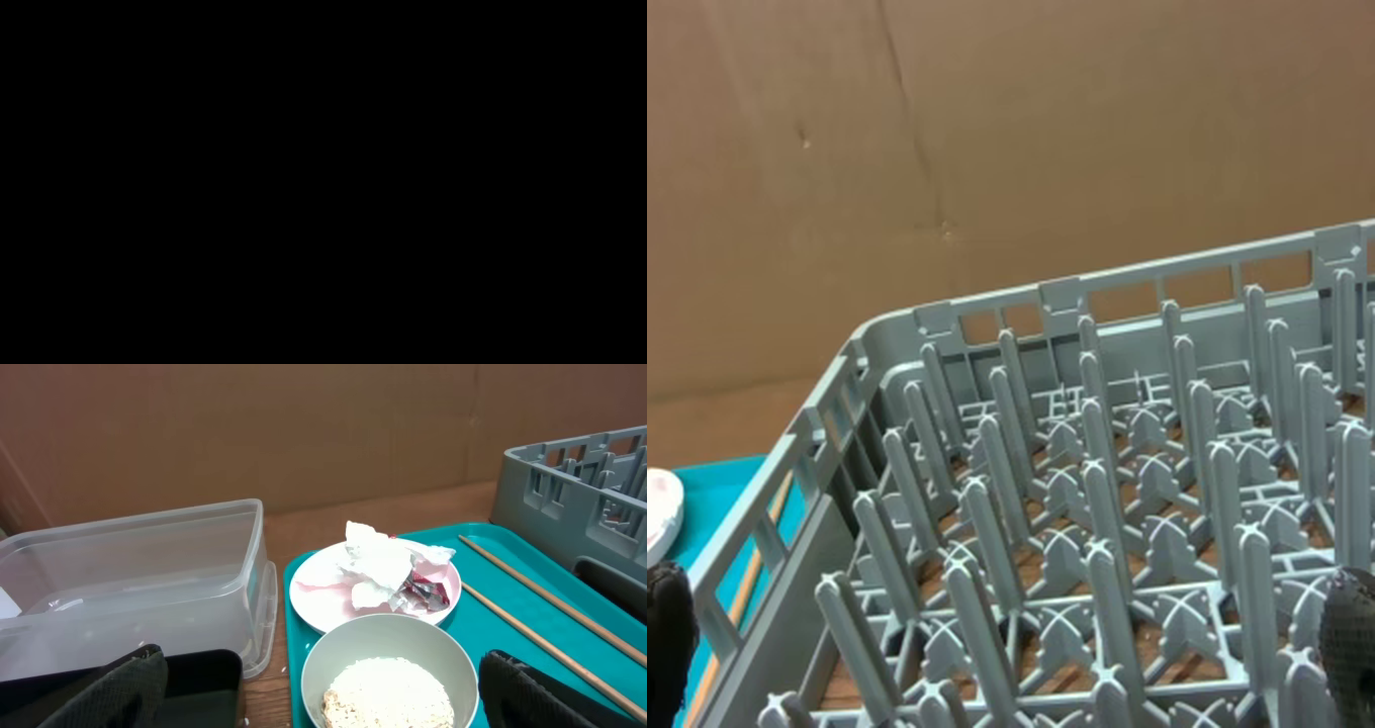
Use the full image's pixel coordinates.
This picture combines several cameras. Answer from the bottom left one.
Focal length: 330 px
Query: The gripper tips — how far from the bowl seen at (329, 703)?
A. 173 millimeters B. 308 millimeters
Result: A.
